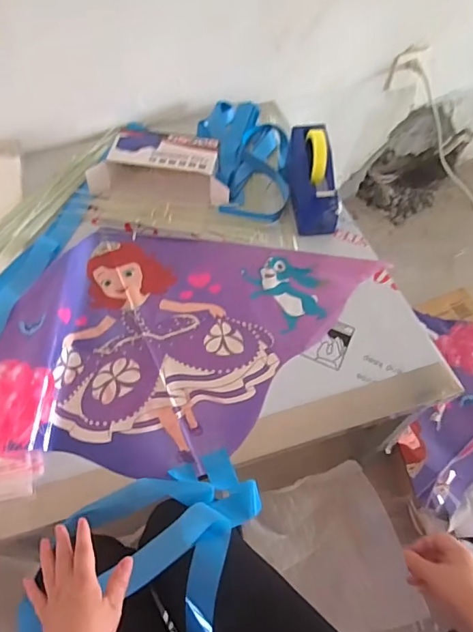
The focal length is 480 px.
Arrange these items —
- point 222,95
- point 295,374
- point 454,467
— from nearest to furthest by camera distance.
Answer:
1. point 295,374
2. point 454,467
3. point 222,95

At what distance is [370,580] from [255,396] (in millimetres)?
560

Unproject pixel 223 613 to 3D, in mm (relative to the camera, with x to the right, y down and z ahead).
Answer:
(-16, 352, 536)

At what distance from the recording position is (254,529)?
1.038 meters

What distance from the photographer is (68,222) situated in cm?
90.5

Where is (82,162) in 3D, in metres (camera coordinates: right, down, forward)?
(-0.327, -0.318, 1.000)

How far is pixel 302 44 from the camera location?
1160 millimetres

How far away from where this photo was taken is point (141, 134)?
3.130 ft

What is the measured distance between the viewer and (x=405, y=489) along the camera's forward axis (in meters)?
1.089

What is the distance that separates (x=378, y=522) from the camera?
1.040 metres

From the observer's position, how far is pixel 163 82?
114.8 centimetres

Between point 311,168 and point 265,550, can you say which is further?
point 265,550

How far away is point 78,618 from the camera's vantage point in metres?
0.442

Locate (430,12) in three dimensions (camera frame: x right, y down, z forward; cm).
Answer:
(42.7, -67.5, 118.9)

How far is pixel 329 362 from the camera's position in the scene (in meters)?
0.790

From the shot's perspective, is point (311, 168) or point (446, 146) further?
point (446, 146)

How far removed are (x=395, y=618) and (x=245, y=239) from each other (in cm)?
81.9

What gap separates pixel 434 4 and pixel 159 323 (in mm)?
973

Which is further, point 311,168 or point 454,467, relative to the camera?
point 454,467

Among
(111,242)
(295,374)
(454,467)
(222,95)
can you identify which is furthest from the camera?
(222,95)

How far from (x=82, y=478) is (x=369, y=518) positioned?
676 millimetres

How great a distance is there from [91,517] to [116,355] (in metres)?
0.265

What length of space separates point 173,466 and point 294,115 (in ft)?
3.078
